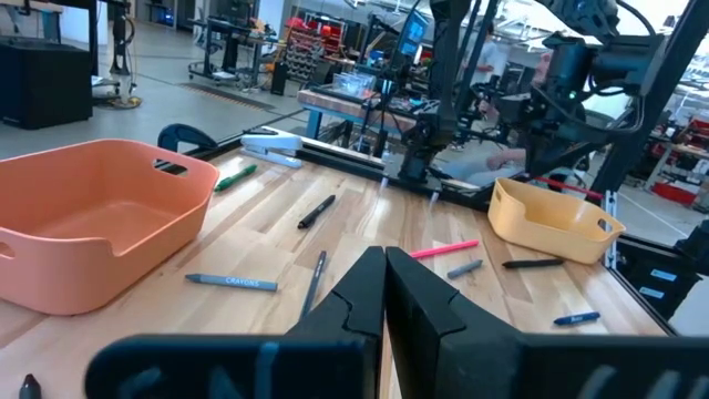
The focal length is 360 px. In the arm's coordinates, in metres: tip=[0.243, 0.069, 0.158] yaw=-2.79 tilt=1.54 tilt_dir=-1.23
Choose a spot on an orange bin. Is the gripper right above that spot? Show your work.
Orange bin: pixel (102, 214)
Where the gripper would land: below the image
Error right in the image ≈ -0.266 m
Error up in the image ≈ 0.271 m
Image right, in the arm's axes = (cos(yaw), sin(yaw)) = (cos(-2.79), sin(-2.79)) = (-0.939, -0.344)
Image up, in the arm's axes = (-sin(yaw), cos(yaw)) = (0.344, -0.939)
Move = error right × image right + error up × image up = -0.266 × (-0.939, -0.344) + 0.271 × (0.344, -0.939) = (0.343, -0.163) m
New position = tip + move = (0.243, 0.069) + (0.343, -0.163) = (0.586, -0.094) m
Length of the move = √(0.343² + (-0.163)²) = 0.380 m
Lined up (within 0.02 m)? 0.380 ≥ 0.02, so no
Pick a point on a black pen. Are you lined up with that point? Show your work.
Black pen: pixel (308, 220)
Where the gripper would land: below the image
Error right in the image ≈ -0.043 m
Error up in the image ≈ 0.371 m
Image right, in the arm's axes = (cos(yaw), sin(yaw)) = (cos(-2.79), sin(-2.79)) = (-0.939, -0.344)
Image up, in the arm's axes = (-sin(yaw), cos(yaw)) = (0.344, -0.939)
Move = error right × image right + error up × image up = -0.043 × (-0.939, -0.344) + 0.371 × (0.344, -0.939) = (0.168, -0.334) m
New position = tip + move = (0.243, 0.069) + (0.168, -0.334) = (0.411, -0.265) m
Length of the move = √(0.168² + (-0.334)²) = 0.374 m
Lined up (within 0.02 m)? 0.374 ≥ 0.02, so no
